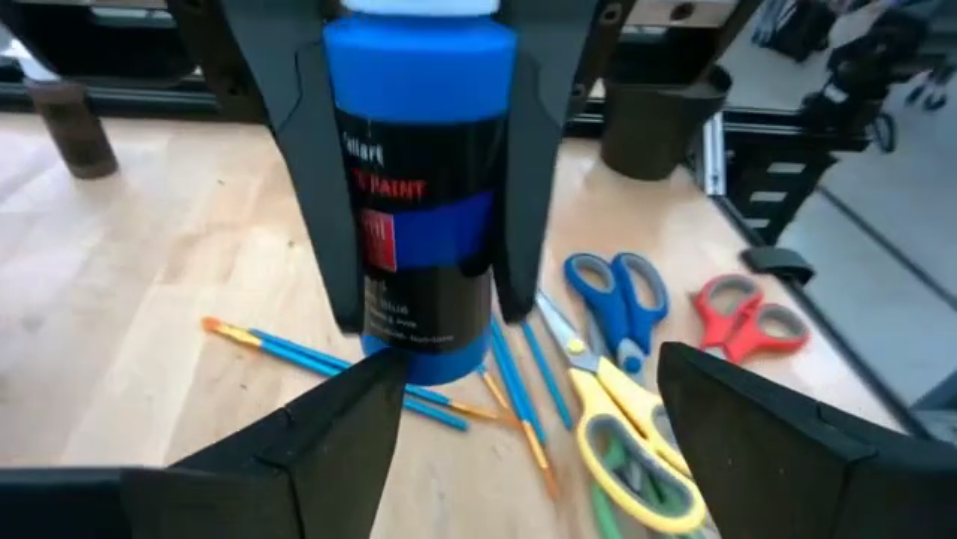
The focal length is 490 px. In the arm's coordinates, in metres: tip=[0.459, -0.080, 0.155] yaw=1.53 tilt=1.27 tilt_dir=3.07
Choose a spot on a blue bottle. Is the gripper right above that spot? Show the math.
Blue bottle: pixel (416, 195)
Spot straight below the gripper: (526, 358)
Error right in the image ≈ -0.026 m
Error up in the image ≈ 0.004 m
Image right, in the arm's axes = (cos(yaw), sin(yaw)) = (cos(1.53), sin(1.53)) = (0.041, 0.999)
Image up, in the arm's axes = (-sin(yaw), cos(yaw)) = (-0.999, 0.041)
Move = error right * image right + error up * image up = -0.026 * (0.041, 0.999) + 0.004 * (-0.999, 0.041) = (-0.005, -0.026) m
Goal = tip + move = (0.459, -0.080) + (-0.005, -0.026) = (0.454, -0.106) m
Length of the move = sqrt((-0.005)^2 + (-0.026)^2) = 0.026 m
Lined up (within 0.02 m)? 0.026 >= 0.02, so no
